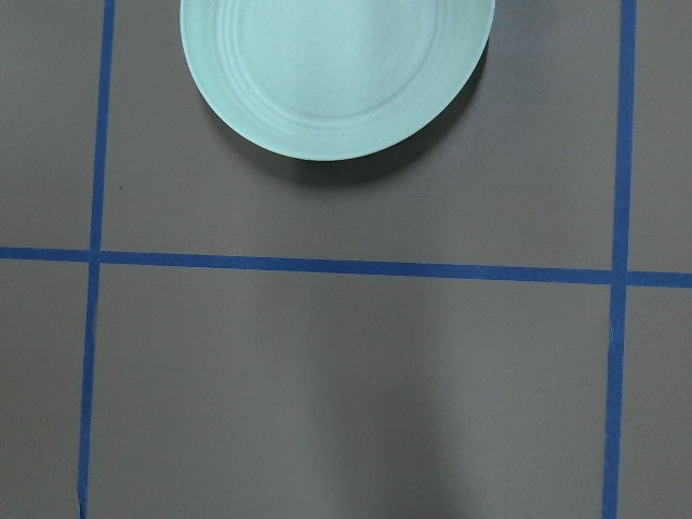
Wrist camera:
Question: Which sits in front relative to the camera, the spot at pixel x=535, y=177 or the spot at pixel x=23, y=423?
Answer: spot at pixel x=535, y=177

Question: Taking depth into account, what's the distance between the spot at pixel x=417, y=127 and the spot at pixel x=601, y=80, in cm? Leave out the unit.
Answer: 13.7

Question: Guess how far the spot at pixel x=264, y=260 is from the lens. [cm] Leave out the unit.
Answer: 39.2

